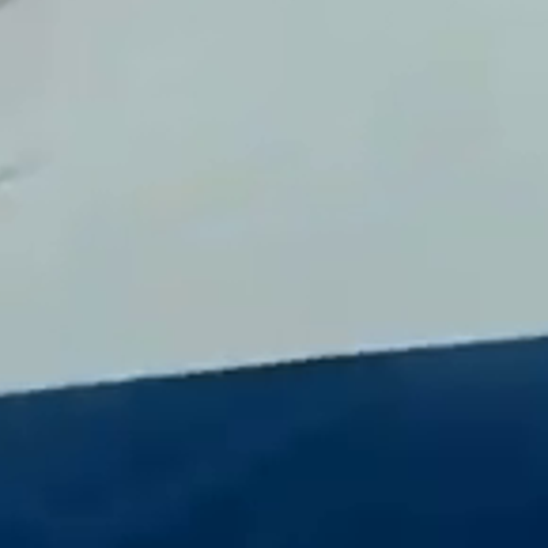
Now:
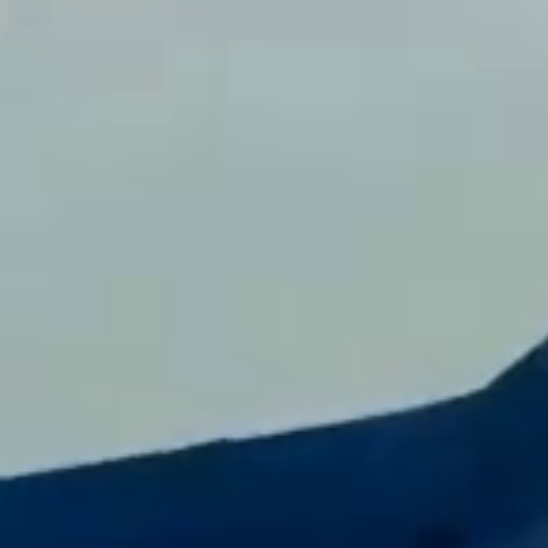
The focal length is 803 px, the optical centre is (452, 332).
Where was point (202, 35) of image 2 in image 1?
out of view
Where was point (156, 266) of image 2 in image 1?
[323, 202]
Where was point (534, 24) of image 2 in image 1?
out of view
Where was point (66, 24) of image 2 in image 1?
out of view
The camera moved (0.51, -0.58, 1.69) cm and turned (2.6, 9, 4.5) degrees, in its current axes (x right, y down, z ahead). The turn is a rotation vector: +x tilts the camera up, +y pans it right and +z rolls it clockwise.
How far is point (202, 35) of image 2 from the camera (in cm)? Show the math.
In image 1: out of view, so can't triangulate
Depth by eye ≈ 36.5 cm
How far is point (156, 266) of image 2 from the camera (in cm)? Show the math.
In image 1: (323, 202)
Lens distortion: too large to triangulate
Depth by eye ≈ 23.2 cm
